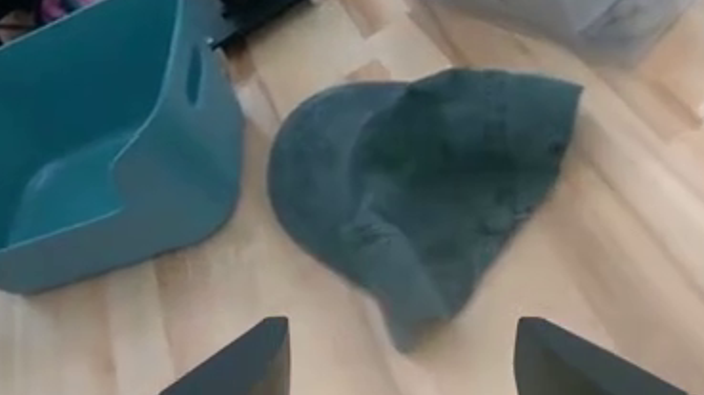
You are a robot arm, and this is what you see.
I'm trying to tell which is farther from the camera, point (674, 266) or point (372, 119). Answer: point (372, 119)
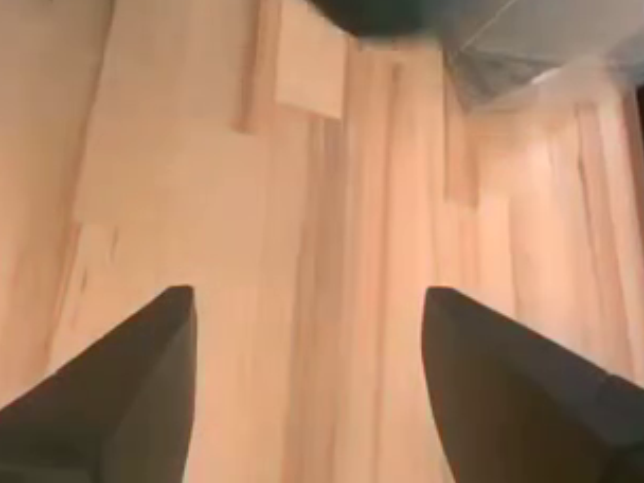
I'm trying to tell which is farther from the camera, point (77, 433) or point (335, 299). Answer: point (335, 299)
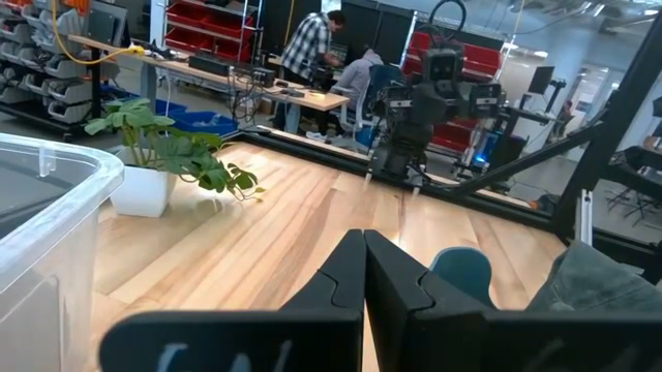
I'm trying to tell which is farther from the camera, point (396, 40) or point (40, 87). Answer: point (396, 40)
